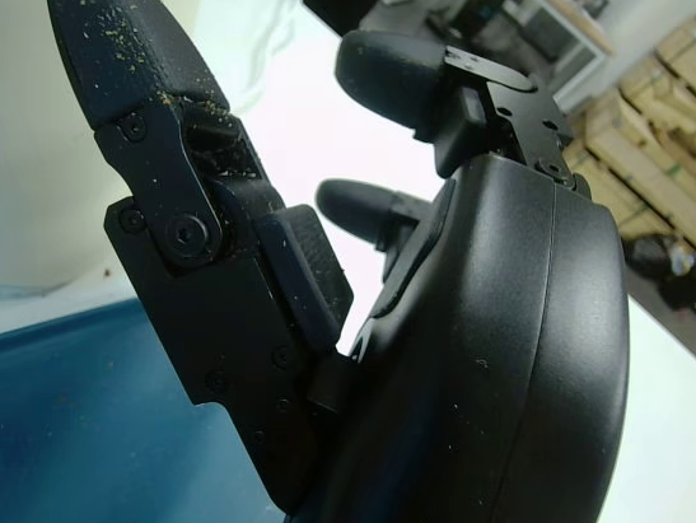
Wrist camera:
Q: How far away does the spot at (307, 192) sit from the point where this was shot?
(A) 1.6 feet
(B) 1.0 feet
(C) 0.7 feet
(D) 2.5 feet
A: B
Q: How far away does the spot at (564, 56) sit from the point where this was shot?
(A) 4.4 feet
(B) 8.7 feet
A: B
Q: How far away does the spot at (629, 4) sit from the point where this was shot?
(A) 39.5 feet
(B) 8.6 feet
(C) 18.4 feet
A: B
